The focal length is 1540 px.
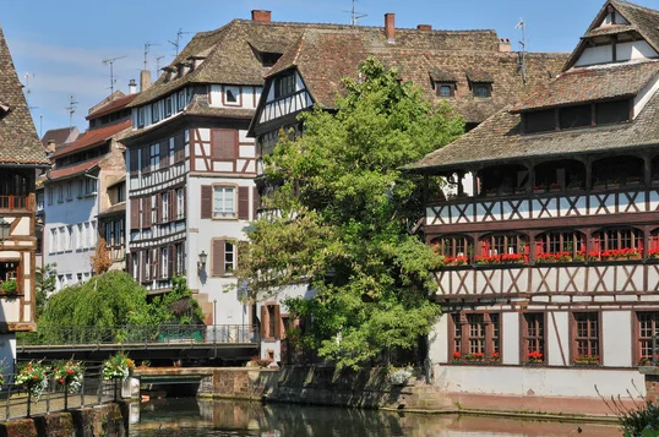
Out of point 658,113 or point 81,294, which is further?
point 81,294

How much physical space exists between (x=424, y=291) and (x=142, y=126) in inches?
1226

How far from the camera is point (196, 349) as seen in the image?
195 feet

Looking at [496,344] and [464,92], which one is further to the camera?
[464,92]

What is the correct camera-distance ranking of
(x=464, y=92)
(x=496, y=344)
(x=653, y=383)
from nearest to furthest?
(x=653, y=383), (x=496, y=344), (x=464, y=92)

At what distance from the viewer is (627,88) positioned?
44356mm

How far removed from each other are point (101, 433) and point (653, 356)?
47.8ft

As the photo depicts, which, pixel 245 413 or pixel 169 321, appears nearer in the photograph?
pixel 245 413

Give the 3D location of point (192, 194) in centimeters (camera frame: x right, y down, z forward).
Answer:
(-614, -110, 6924)

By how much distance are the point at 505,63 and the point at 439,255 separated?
558 inches

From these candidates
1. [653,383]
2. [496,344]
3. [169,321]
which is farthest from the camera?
[169,321]

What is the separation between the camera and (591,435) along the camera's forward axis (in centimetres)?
3914

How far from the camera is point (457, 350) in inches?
1866

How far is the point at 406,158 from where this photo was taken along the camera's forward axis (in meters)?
48.9

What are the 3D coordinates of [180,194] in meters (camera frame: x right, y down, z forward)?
(-6.83, -1.12, 70.75)

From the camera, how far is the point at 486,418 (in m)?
44.9

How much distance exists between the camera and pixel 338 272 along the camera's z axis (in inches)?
1936

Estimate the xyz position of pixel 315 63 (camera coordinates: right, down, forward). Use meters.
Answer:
(-0.54, -5.96, 59.00)

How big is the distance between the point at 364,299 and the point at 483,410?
5.50 metres

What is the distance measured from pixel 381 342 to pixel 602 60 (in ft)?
35.7

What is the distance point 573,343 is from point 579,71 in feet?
28.1

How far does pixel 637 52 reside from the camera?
46.0 m

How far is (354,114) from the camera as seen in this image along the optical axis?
4770 centimetres
